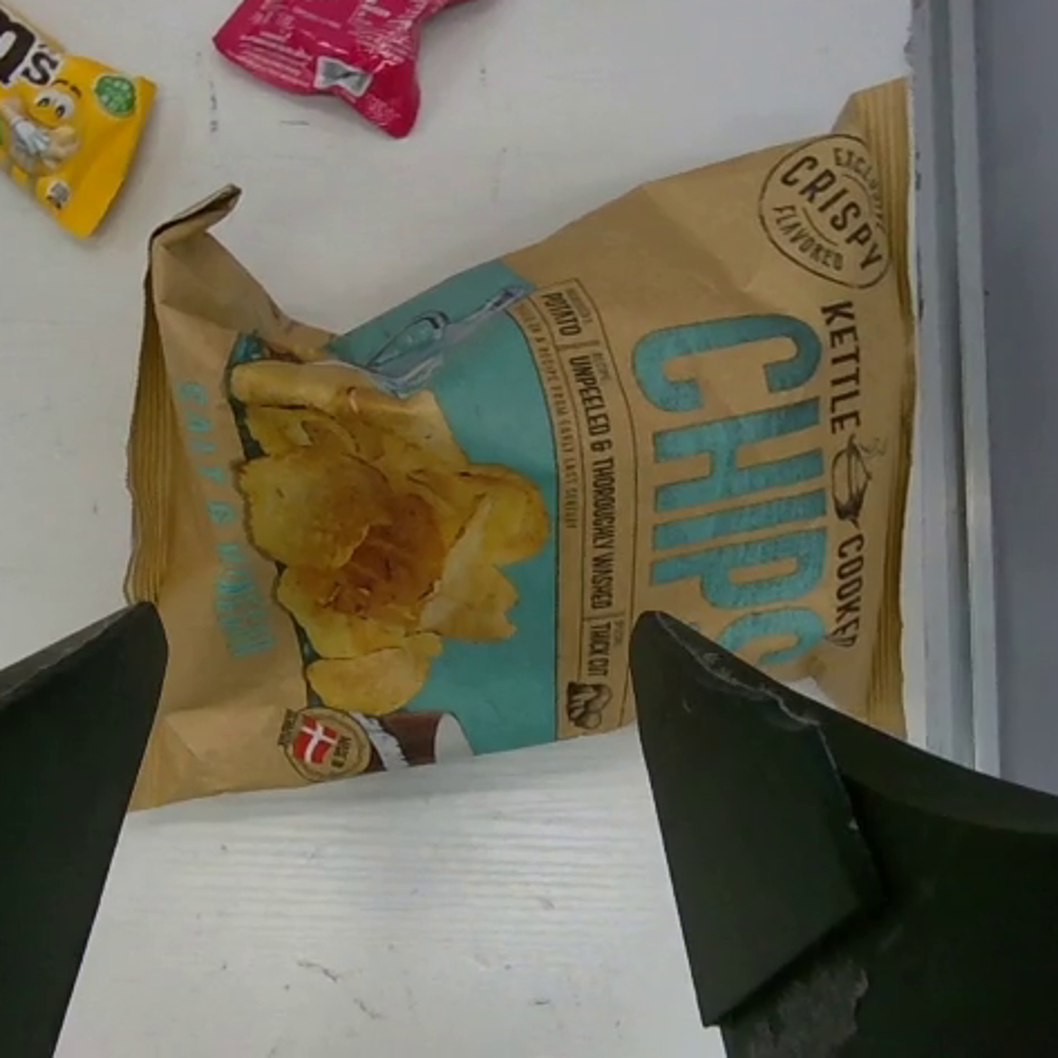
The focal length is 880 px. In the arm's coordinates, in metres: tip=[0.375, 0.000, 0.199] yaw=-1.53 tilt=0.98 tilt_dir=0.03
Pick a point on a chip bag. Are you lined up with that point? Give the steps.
Chip bag: at (410, 522)
Going straight down, the gripper lands at: (405, 625)
Error right in the picture: about 0.001 m
Error up in the picture: about 0.027 m
Picture right, in the arm's axes = (cos(yaw), sin(yaw)) = (cos(-1.53), sin(-1.53)) = (0.041, -0.999)
Picture up, in the arm's axes = (-sin(yaw), cos(yaw)) = (0.999, 0.041)
Move = error right * picture right + error up * picture up = 0.001 * (0.041, -0.999) + 0.027 * (0.999, 0.041) = (0.027, 0.000) m
New position = tip + move = (0.375, 0.000) + (0.027, 0.000) = (0.402, 0.000) m
Length of the move = sqrt(0.027^2 + 0.000^2) = 0.027 m
Lined up (within 0.02 m)? 0.027 >= 0.02, so no
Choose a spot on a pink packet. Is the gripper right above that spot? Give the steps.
Pink packet: at (345, 41)
Going straight down, the gripper lands at: (405, 625)
Error right in the picture: about -0.025 m
Error up in the picture: about 0.215 m
Picture right, in the arm's axes = (cos(yaw), sin(yaw)) = (cos(-1.53), sin(-1.53)) = (0.041, -0.999)
Picture up, in the arm's axes = (-sin(yaw), cos(yaw)) = (0.999, 0.041)
Move = error right * picture right + error up * picture up = -0.025 * (0.041, -0.999) + 0.215 * (0.999, 0.041) = (0.214, 0.034) m
New position = tip + move = (0.375, 0.000) + (0.214, 0.034) = (0.589, 0.034) m
Length of the move = sqrt(0.214^2 + 0.034^2) = 0.217 m
Lined up (within 0.02 m)? 0.217 >= 0.02, so no
